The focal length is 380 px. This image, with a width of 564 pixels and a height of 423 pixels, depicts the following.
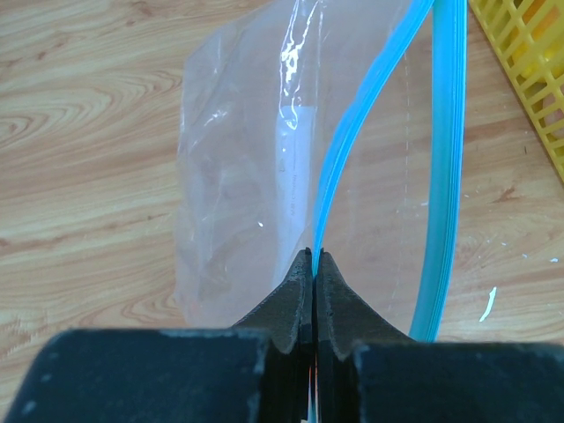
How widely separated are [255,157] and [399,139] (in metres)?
0.137

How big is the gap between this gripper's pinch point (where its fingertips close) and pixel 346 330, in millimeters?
72

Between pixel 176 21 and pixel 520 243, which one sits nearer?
pixel 520 243

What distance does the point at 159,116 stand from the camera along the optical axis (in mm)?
385

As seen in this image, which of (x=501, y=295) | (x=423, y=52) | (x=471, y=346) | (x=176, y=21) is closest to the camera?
(x=471, y=346)

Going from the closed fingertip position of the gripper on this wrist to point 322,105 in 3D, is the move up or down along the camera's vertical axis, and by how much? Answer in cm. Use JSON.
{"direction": "up", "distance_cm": 12.3}

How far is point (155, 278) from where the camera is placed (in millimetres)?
369

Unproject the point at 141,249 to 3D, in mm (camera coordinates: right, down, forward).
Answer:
(-132, 36, 374)

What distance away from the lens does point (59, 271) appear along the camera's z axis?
383 millimetres

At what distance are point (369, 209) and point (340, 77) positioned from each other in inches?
5.30

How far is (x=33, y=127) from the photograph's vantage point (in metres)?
0.402

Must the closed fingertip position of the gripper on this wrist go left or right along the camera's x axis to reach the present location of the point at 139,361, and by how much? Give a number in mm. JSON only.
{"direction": "left", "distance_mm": 25}

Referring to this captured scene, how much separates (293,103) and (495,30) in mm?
194

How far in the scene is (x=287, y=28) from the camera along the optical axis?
1.215 ft

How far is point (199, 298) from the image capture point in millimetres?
360

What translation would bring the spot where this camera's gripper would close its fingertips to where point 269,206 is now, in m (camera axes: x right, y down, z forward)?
(-0.024, -0.023, 0.211)

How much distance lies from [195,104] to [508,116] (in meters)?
0.297

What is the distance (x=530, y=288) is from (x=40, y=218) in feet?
1.525

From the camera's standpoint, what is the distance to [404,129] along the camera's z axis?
349 mm

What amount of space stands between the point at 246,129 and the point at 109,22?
0.600 feet

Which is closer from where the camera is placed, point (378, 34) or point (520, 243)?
point (520, 243)

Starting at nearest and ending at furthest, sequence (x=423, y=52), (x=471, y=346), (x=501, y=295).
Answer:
(x=471, y=346) < (x=501, y=295) < (x=423, y=52)

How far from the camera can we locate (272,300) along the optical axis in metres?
0.098

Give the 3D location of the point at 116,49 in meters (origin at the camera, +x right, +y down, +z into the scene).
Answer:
(-0.164, -0.162, 0.398)

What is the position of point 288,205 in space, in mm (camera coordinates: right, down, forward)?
(7, -5, 358)

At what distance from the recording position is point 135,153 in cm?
38.4

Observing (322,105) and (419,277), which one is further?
(322,105)
